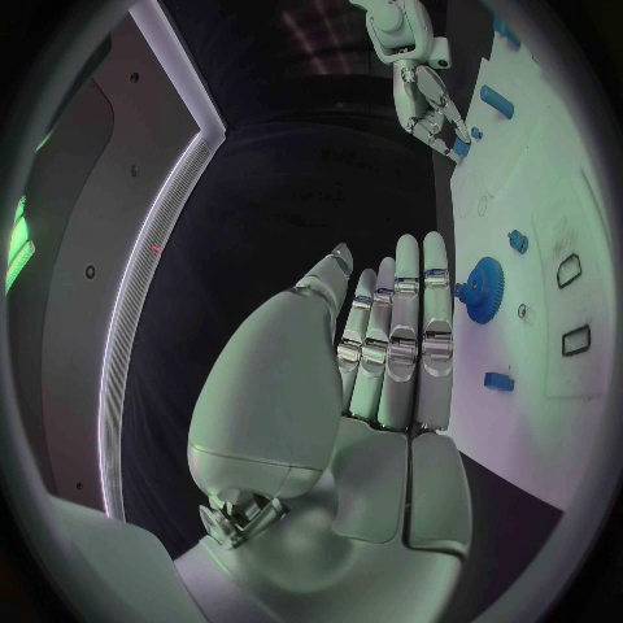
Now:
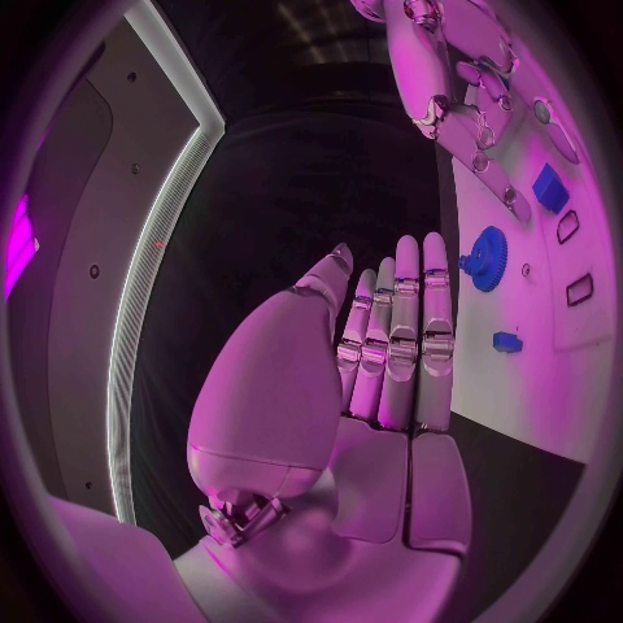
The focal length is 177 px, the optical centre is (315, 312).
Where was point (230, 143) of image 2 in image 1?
[230, 150]
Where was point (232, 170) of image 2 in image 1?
[232, 177]
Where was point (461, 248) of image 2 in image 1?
[457, 275]
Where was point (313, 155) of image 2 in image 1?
[312, 166]
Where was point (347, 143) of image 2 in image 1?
[346, 155]
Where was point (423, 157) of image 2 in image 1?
[422, 172]
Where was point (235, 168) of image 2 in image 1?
[234, 174]
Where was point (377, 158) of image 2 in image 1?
[375, 172]
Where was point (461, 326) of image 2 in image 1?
[453, 355]
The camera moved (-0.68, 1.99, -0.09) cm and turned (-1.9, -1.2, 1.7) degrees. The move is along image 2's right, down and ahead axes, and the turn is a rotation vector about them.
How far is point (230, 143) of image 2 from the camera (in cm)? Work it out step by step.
Same point in image 1: (230, 150)
Lens distortion: too large to triangulate
Depth by eye ≈ 122.5 cm
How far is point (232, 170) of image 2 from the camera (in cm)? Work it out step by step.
Same point in image 1: (232, 177)
Lens distortion: too large to triangulate
Depth by eye ≈ 105.3 cm
